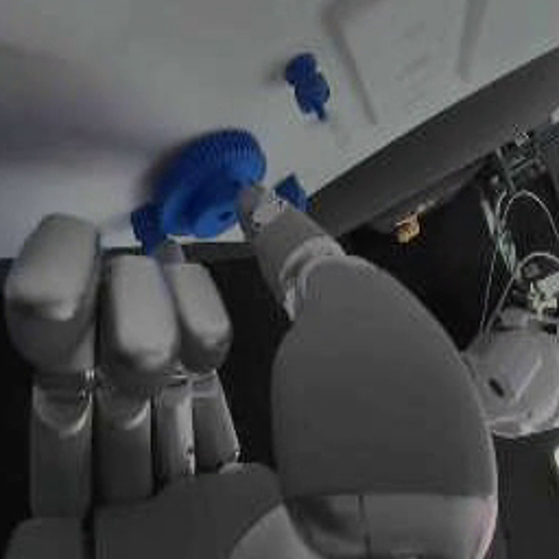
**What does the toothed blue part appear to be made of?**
It looks like it is made of plastic.

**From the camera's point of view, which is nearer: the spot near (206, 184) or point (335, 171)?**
the spot near (206, 184)

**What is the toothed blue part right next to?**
The robot hand's fingertips

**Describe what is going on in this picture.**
A grey robotic hand reaches toward a blue toothed wheel at the edge of a pale surface. Other small blue parts are nearby, one of them farther back on the surface. Beyond the edge it is dark, with some cables and equipment visible on the right.

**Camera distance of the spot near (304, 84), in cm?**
10.3 centimetres

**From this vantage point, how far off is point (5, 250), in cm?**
10.3 centimetres

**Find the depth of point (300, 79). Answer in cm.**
10.3 centimetres

